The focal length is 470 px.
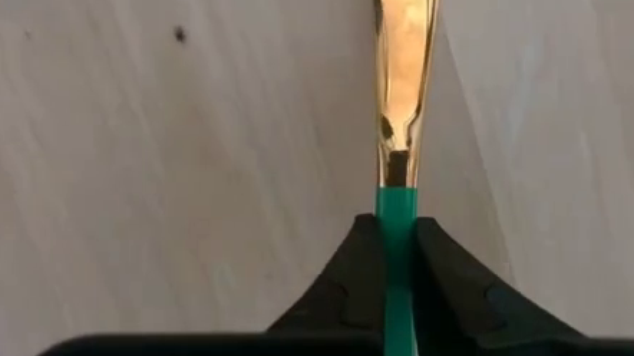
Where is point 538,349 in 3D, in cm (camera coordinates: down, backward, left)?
(1.6, -4.3, -2.1)

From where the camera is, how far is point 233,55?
0.140 metres

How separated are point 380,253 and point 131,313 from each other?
4.03 inches

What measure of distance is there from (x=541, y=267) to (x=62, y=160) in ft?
0.504

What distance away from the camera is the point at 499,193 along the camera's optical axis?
0.472ft

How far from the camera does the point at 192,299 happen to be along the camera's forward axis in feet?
0.500

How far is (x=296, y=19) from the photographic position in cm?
13.8

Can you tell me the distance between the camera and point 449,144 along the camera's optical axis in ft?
0.466

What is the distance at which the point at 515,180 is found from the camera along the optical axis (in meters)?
0.143

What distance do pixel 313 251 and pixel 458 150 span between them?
5.5 centimetres

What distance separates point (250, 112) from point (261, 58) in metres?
0.017

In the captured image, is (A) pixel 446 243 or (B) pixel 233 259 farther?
(B) pixel 233 259

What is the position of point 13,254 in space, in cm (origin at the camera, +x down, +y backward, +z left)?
(2.4, -15.2, 9.3)

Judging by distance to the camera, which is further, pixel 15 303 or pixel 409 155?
pixel 15 303

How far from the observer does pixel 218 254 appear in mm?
150

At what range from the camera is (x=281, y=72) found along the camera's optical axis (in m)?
0.140

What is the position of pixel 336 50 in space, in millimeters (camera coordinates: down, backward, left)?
(-38, -139, -6)

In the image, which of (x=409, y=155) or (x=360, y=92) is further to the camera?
(x=360, y=92)

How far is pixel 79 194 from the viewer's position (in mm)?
148

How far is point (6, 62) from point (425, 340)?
0.141 metres

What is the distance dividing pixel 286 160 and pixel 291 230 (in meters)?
0.022
